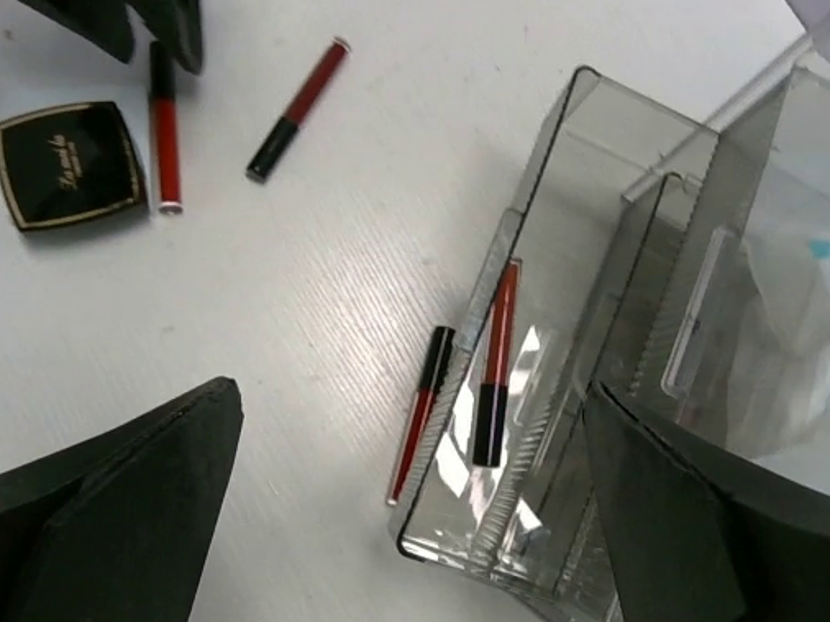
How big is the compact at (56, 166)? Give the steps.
Real size ≈ 6.6 cm
Edge pixels: (0, 181), (132, 148)
Size in pixels = √((132 − 0)² + (181 − 148)²) = 136 px
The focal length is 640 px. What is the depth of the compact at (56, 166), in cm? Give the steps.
Depth = focal length × real size ÷ size in pixels = 640 × 6.6 ÷ 136 = 31.1 cm
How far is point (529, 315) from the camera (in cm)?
39.2
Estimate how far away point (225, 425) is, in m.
0.14
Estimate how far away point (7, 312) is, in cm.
34.0
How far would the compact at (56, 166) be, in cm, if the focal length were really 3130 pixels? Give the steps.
Depth = focal length × real size ÷ size in pixels = 3130 × 6.6 ÷ 136 = 151.9 cm
